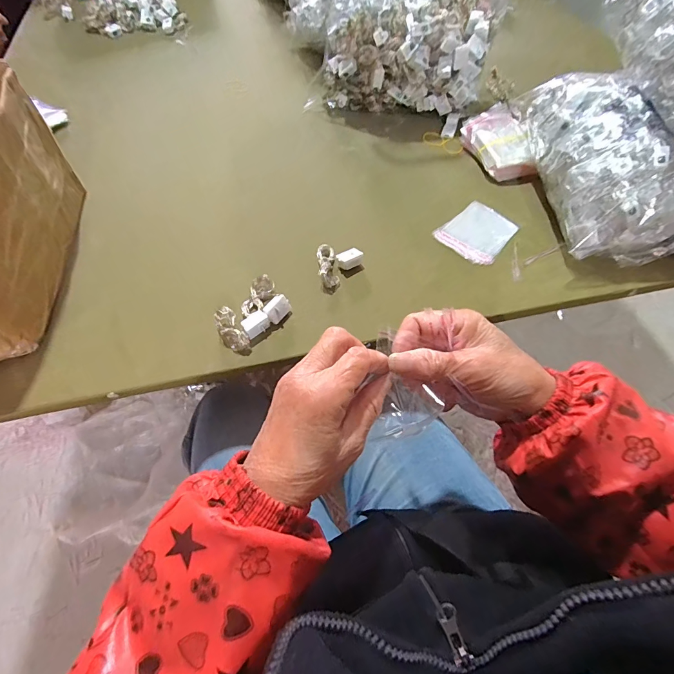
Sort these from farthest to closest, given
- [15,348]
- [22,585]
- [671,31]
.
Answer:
[22,585] → [671,31] → [15,348]

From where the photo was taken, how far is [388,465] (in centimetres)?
41.4

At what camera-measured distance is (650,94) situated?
1.366ft

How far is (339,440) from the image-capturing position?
0.707ft

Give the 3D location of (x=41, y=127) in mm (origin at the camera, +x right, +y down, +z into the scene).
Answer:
(-331, -235, 415)

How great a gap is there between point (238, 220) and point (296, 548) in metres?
0.381

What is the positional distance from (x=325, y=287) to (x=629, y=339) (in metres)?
1.028

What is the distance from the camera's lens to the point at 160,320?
0.397 m

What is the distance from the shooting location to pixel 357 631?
16.8cm

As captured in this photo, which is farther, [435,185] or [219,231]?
[435,185]

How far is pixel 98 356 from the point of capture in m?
0.375

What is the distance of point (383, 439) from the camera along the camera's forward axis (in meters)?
0.420

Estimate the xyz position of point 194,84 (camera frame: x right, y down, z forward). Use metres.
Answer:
(-0.248, -0.438, 0.643)

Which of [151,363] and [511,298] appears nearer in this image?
[151,363]

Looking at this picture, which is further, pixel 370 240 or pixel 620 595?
pixel 370 240

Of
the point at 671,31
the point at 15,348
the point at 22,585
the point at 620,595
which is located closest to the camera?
the point at 620,595

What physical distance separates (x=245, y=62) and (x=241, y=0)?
0.342 meters

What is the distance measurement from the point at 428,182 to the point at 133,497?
0.844 meters

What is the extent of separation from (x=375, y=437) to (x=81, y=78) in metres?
0.813

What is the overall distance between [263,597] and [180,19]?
1052 mm

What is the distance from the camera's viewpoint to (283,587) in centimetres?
19.0

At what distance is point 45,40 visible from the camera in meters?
0.769

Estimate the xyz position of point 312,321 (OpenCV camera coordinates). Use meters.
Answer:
(-0.026, -0.017, 0.395)
